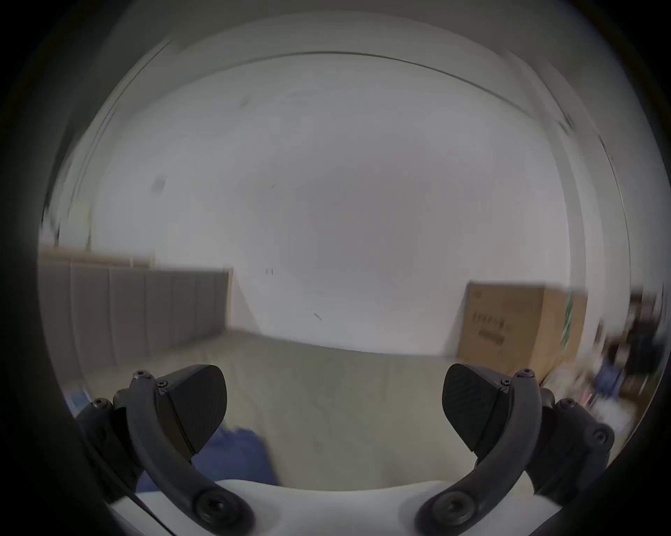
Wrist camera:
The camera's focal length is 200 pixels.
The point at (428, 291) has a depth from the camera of 1114 millimetres.
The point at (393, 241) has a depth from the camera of 1142 millimetres.
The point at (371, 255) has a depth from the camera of 1144 millimetres.
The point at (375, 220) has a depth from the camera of 1155 millimetres.
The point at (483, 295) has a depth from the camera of 912 millimetres.
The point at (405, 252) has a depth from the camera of 1135 millimetres.
